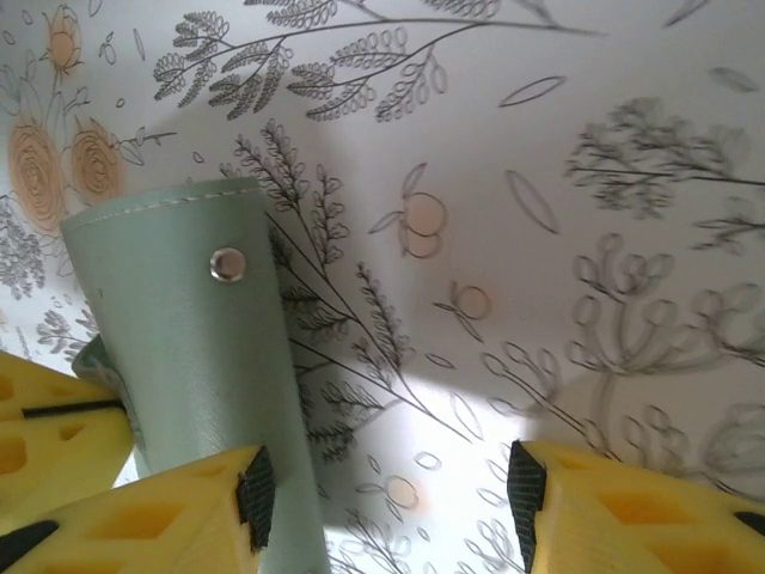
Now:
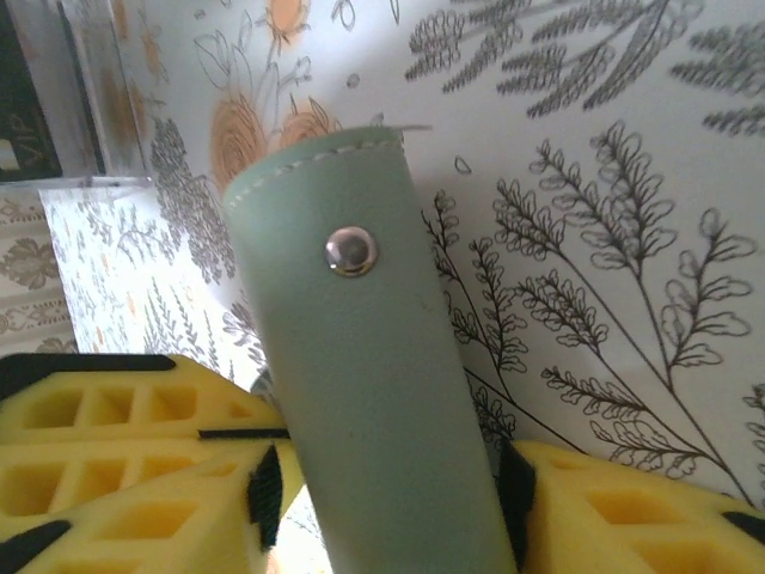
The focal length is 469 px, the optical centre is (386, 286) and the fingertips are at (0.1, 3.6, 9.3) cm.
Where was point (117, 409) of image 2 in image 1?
out of view
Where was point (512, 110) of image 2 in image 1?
[219, 117]
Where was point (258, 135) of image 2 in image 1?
[52, 152]
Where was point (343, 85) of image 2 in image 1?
[114, 107]
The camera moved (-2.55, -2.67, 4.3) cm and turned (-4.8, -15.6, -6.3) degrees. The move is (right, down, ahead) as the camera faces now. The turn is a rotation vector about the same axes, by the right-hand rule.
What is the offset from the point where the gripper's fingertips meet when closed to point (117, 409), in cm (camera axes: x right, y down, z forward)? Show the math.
Same point in image 1: out of view, so can't triangulate
Estimated depth ~ 11.0 cm
Right of the camera = (x - centre x) * depth / focal length = (117 - 386) * 11.0 / 469 = -6.3 cm
Down from the camera = (y - centre y) * depth / focal length = (409 - 286) * 11.0 / 469 = 2.9 cm
Offset = (right, down, depth) - fingertips = (-6.3, 2.9, 11.0) - (0.1, 3.6, 9.3) = (-6.4, -0.7, 1.7) cm
Between the fingers? no
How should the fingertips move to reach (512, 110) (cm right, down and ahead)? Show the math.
Same point in image 1: (219, 117)
Lens distortion: small
With the camera's turn undone = (219, 117) rotated by (4.8, 15.6, 6.3) degrees = (371, 71)
Parallax in x = 371 - 512 = -141 px
Pixels from centre = 371 - 386 = -15 px
Depth = (focal length * move right - pixels from centre * move ahead) / parallax = (469 * (-2.55) - (-15) * 4.3) / (-141) = (-1195.95 - (-64.5)) / (-141) = -1131.45 / (-141) = 8.0 cm
Right of the camera = (x - centre x) * depth / focal length = (512 - 386) * 8.0 / 469 = 2.1 cm
Down from the camera = (y - centre y) * depth / focal length = (110 - 286) * 8.0 / 469 = -3.0 cm
Offset = (right, down, depth) - fingertips = (2.1, -3.0, 8.0) - (0.1, 3.6, 9.3) = (2.0, -6.6, -1.3) cm
Between the fingers? no
